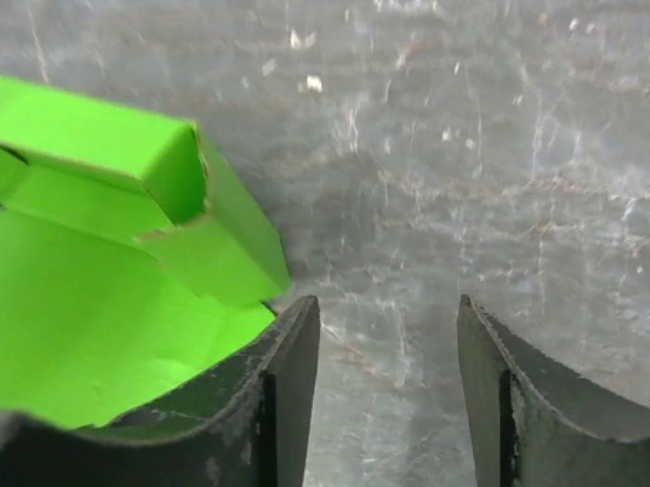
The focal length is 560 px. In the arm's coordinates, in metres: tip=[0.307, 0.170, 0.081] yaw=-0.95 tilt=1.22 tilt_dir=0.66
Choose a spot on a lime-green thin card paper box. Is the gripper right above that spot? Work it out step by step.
Lime-green thin card paper box: at (126, 266)
Going straight down, the gripper lands at: (405, 347)
Gap right in the picture ≈ -0.114 m
Gap up in the picture ≈ 0.035 m
Picture right, in the arm's axes = (cos(yaw), sin(yaw)) = (cos(-0.95), sin(-0.95)) = (0.582, -0.813)
Picture up, in the arm's axes = (-sin(yaw), cos(yaw)) = (0.813, 0.582)
Move = gap right · picture right + gap up · picture up = -0.114 · (0.582, -0.813) + 0.035 · (0.813, 0.582) = (-0.038, 0.113) m
Target = tip + move = (0.307, 0.170) + (-0.038, 0.113) = (0.269, 0.283) m
Length of the move = √((-0.038)² + 0.113²) = 0.119 m
Lined up (within 0.02 m)? 0.119 ≥ 0.02, so no
